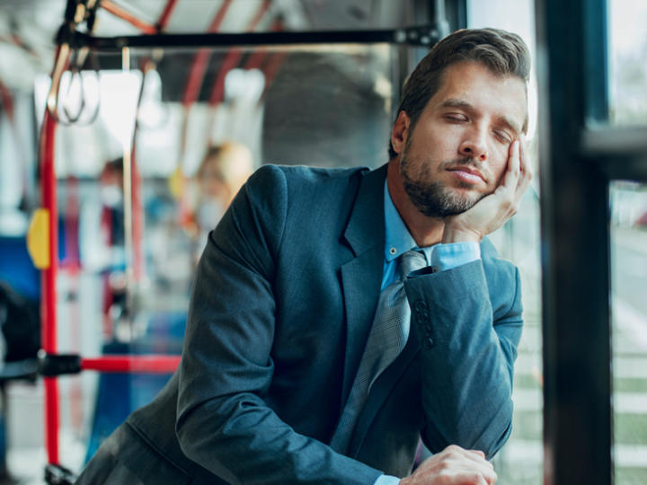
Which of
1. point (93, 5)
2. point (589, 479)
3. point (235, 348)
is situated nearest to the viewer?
point (589, 479)

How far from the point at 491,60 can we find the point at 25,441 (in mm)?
4128

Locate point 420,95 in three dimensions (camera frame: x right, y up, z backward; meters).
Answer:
(0.13, 0.20, -1.09)

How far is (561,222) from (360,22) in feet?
5.29

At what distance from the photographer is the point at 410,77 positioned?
1137 mm

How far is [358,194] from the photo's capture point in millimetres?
1233

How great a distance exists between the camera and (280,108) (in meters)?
2.00

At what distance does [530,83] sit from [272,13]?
1.87 meters

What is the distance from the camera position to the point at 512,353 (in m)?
1.19

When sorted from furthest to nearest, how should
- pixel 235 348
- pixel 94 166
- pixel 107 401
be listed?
pixel 94 166, pixel 107 401, pixel 235 348

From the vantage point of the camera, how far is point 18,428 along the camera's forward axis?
14.7 ft

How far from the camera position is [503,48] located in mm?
1038

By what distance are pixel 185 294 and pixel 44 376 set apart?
101cm

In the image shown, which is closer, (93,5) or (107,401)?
(93,5)

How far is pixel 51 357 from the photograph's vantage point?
2.12 metres

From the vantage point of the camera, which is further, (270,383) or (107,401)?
(107,401)

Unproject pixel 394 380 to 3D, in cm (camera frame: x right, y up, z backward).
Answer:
(10, -20, -116)

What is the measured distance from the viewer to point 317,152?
193 cm

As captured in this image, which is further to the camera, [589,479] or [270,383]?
[270,383]

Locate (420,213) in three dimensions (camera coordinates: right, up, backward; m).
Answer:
(0.14, 0.04, -1.16)

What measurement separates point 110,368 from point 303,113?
0.89 m

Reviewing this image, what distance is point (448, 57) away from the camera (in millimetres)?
1064

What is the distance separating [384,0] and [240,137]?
69 centimetres
